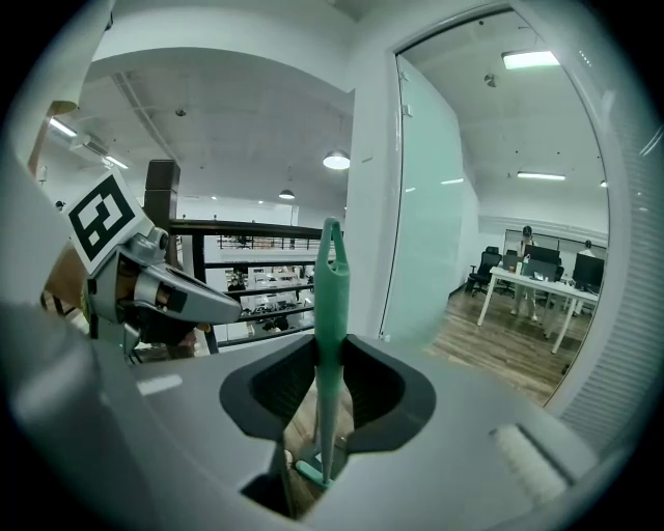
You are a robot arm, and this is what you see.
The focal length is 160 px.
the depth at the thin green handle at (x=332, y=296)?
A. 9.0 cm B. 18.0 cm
A
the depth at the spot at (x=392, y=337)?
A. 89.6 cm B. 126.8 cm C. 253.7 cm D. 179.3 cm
A
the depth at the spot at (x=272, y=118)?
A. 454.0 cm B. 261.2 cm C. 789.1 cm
B
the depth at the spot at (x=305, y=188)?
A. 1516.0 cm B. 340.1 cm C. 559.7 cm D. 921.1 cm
C
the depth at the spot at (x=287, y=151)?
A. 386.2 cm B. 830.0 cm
A
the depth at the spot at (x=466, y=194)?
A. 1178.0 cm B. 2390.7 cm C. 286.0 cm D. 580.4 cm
C
